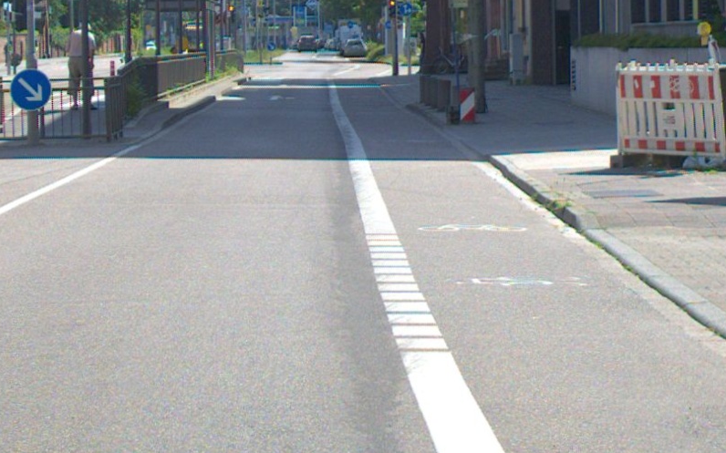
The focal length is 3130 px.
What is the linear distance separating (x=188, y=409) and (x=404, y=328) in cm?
387

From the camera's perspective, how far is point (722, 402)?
1377 cm

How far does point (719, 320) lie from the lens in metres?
17.8

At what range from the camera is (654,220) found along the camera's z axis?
25938mm

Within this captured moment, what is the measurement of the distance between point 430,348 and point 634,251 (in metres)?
7.43

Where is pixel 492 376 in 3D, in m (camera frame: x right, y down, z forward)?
(0.61, 0.71, 14.82)

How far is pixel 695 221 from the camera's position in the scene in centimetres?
2589

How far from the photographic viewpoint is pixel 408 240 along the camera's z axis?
24134 mm

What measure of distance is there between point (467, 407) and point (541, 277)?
7088 millimetres

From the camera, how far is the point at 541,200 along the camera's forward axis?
3000 centimetres

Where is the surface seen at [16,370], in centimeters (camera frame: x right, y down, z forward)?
(-164, 68, 1478)

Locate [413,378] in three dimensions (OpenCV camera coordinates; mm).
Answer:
(238, 706, 14642)

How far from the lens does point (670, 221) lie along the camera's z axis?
25768 millimetres

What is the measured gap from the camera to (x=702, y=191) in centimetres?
2954

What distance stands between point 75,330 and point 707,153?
689 inches

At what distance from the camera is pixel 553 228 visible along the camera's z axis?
25676 mm

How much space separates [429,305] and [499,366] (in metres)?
3.29

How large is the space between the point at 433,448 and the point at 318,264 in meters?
9.44
